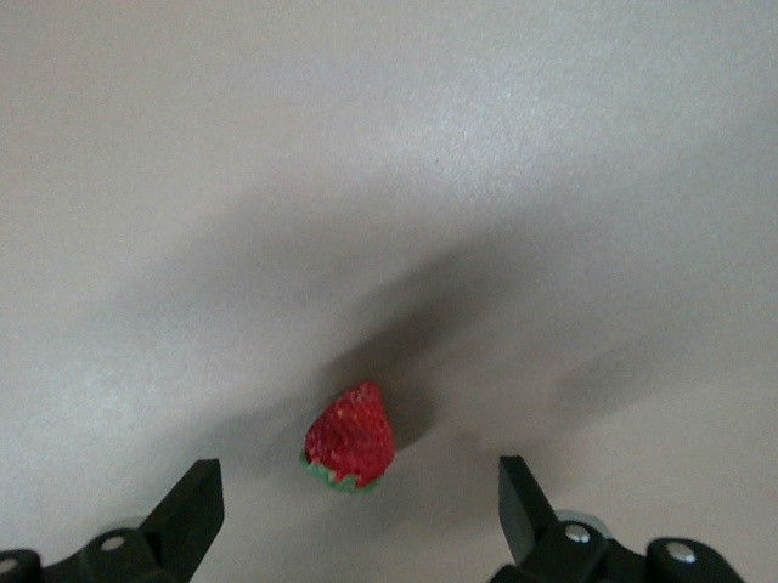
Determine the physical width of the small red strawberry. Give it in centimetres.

3.0 cm

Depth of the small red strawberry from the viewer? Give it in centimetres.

16.5 cm

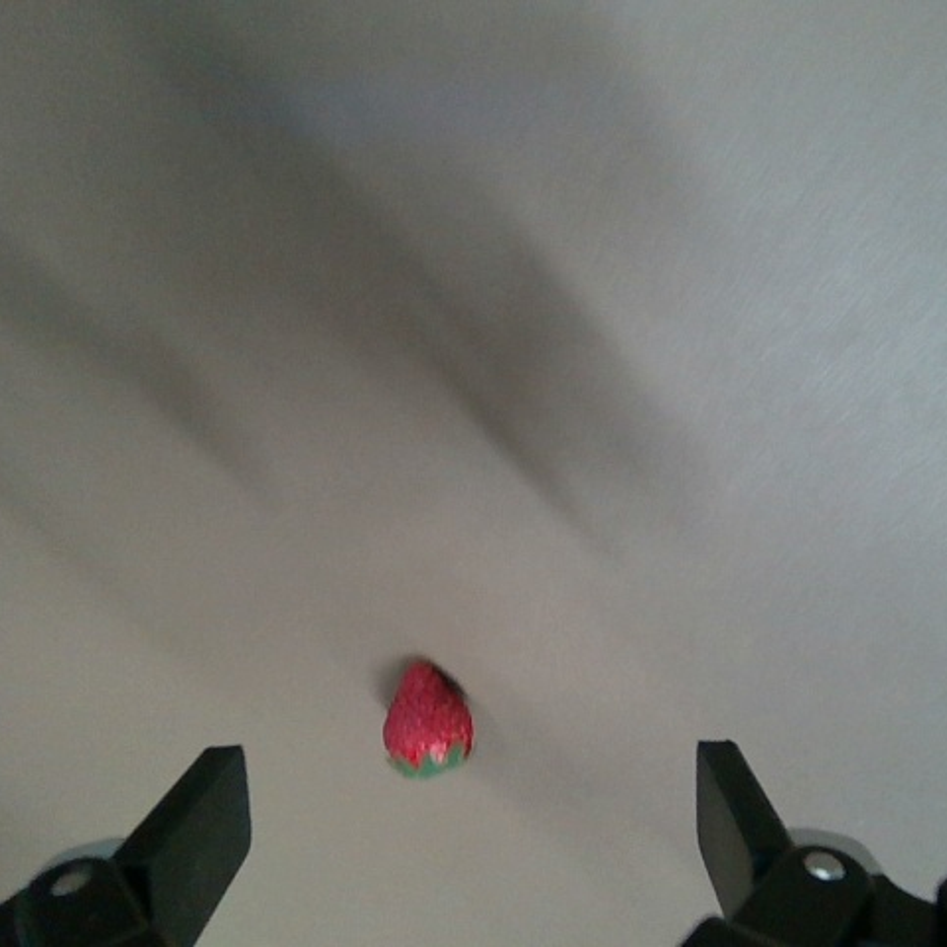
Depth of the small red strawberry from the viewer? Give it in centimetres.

24.9 cm

